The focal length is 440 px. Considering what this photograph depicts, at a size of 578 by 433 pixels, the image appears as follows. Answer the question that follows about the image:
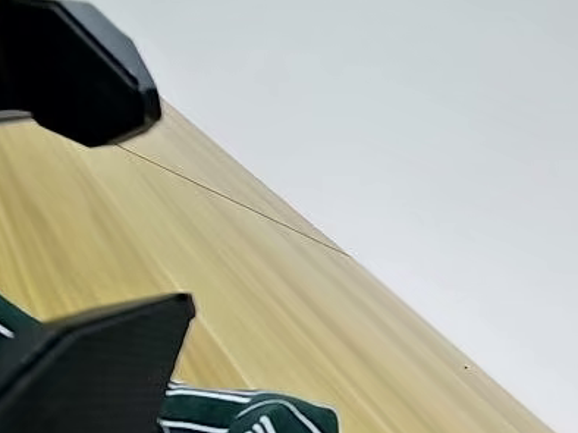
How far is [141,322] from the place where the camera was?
0.078 meters

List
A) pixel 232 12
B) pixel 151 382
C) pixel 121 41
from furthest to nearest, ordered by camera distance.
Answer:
pixel 232 12 → pixel 121 41 → pixel 151 382

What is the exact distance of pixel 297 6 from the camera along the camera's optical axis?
0.862 metres

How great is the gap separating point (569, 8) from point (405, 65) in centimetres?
24.6

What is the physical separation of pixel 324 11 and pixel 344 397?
0.692 metres

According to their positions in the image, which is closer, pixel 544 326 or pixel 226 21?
pixel 544 326

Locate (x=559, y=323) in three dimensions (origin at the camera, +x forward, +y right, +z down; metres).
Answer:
(0.559, 0.377, 0.147)

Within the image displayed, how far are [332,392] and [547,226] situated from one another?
42.7cm

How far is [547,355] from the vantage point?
0.559 m

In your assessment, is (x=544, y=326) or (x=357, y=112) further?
(x=357, y=112)

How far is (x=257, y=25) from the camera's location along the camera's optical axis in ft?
2.969

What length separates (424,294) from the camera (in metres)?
0.681

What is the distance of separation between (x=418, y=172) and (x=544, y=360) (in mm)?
344

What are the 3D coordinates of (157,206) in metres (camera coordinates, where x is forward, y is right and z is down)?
(0.520, -0.138, -0.009)

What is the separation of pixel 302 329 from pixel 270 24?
649 millimetres

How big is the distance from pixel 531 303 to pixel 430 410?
27.7cm

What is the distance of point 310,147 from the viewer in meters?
0.820

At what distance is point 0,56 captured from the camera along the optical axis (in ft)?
0.436

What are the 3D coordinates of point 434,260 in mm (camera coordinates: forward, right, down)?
(679, 231, 68)

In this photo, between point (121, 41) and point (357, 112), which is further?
point (357, 112)

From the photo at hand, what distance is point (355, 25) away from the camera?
2.613 ft

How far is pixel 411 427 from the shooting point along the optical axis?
0.370 m

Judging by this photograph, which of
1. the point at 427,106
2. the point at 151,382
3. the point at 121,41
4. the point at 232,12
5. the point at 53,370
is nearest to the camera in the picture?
the point at 53,370
